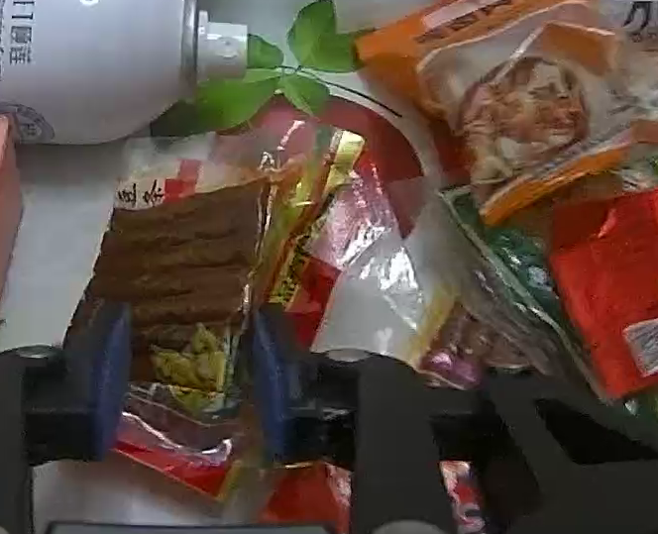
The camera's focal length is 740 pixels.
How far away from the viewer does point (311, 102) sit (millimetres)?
241mm
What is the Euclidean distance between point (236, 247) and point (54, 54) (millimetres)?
77mm
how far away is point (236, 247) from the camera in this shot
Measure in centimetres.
14.9cm
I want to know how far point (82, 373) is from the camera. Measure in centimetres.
10.3cm
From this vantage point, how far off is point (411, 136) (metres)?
0.240m
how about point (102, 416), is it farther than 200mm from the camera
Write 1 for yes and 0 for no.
0
